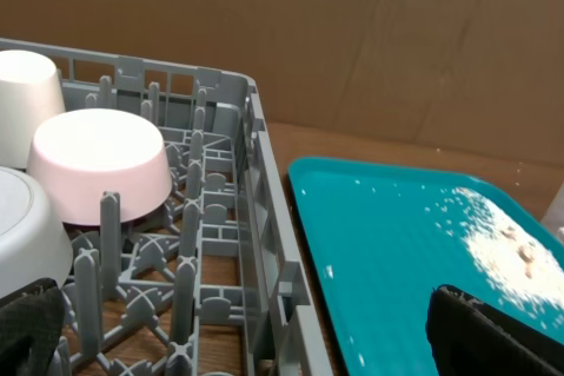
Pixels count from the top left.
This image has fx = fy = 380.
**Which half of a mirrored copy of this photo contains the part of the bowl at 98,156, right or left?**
right

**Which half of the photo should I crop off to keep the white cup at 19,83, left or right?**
right

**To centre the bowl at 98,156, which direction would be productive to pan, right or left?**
left

